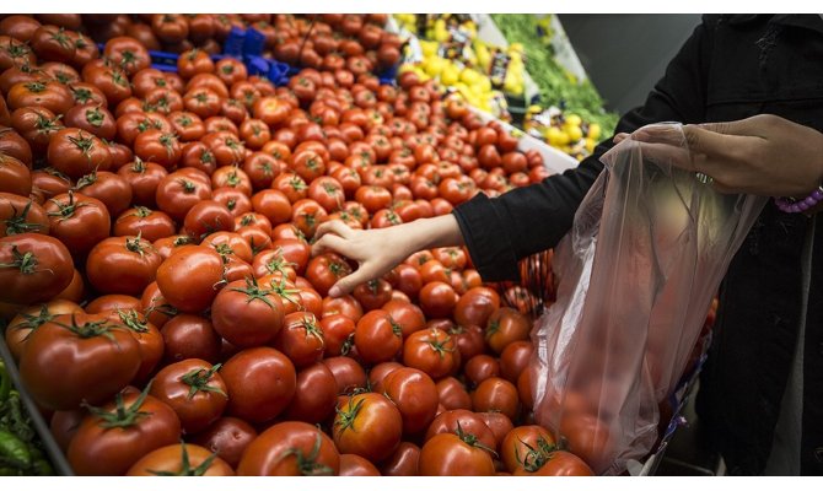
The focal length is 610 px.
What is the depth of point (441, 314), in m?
0.833
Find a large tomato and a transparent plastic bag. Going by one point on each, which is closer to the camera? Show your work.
Large tomato: pixel (78, 361), depth ≈ 42.0 cm
Transparent plastic bag: pixel (630, 298), depth ≈ 55.6 cm
Depths: 42.0 < 55.6
Answer: large tomato
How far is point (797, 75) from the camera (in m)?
0.606
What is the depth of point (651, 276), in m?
0.550
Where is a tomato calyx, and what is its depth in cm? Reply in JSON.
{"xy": [122, 411], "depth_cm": 42.3}
